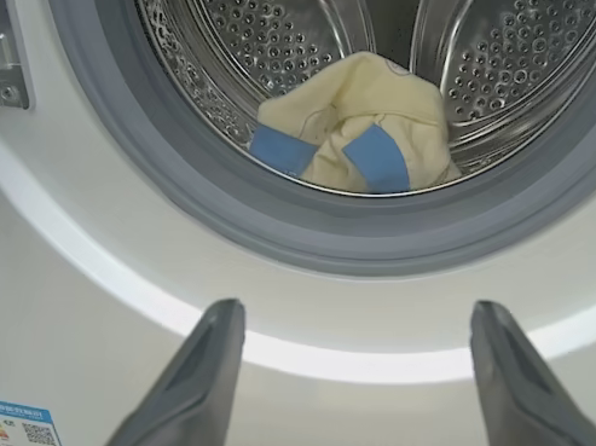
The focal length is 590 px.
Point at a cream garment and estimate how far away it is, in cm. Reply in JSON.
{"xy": [363, 96], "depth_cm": 43.8}
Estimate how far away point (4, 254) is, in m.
0.389
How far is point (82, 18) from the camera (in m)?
0.316
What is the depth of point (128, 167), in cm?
36.5
